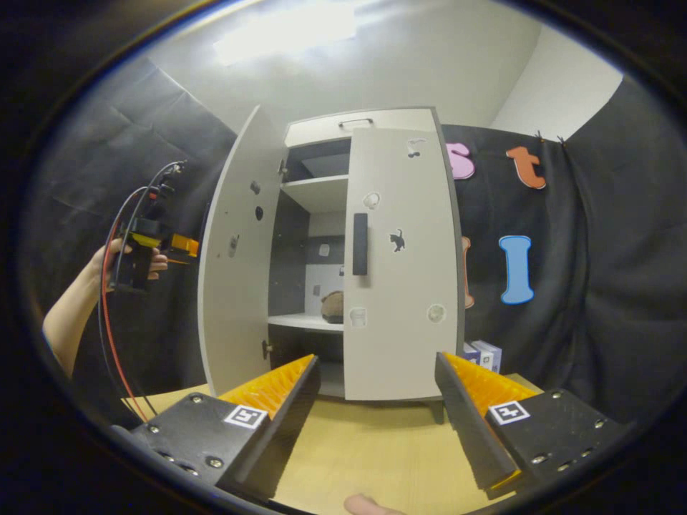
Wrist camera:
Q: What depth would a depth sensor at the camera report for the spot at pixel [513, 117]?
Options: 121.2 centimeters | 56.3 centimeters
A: 121.2 centimeters
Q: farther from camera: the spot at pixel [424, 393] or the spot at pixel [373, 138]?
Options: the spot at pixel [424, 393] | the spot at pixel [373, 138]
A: the spot at pixel [373, 138]
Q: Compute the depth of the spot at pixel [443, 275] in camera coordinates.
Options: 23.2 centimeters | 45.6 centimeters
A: 45.6 centimeters
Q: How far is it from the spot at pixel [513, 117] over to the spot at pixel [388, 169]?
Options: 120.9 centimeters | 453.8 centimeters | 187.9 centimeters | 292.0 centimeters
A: 187.9 centimeters
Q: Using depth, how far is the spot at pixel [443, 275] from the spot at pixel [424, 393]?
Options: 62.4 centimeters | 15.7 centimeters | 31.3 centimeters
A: 31.3 centimeters
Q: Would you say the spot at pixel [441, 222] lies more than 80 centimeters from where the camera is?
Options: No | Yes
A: No
